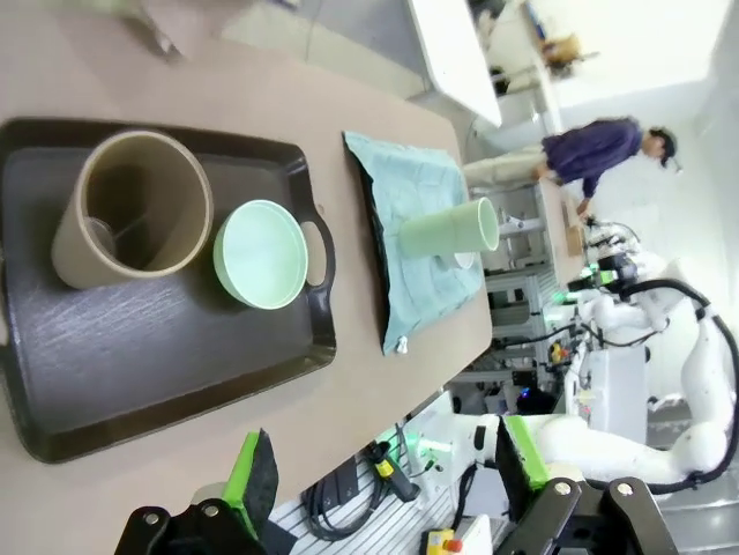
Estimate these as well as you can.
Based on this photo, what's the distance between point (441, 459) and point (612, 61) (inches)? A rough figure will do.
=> ~181 inches
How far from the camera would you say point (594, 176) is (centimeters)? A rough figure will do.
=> ~244 centimeters
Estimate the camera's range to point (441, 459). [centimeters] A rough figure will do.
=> ~93 centimeters
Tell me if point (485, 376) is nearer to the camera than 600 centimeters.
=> yep
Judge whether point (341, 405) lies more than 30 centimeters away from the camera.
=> yep
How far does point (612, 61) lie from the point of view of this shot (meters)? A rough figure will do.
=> ~3.57 meters
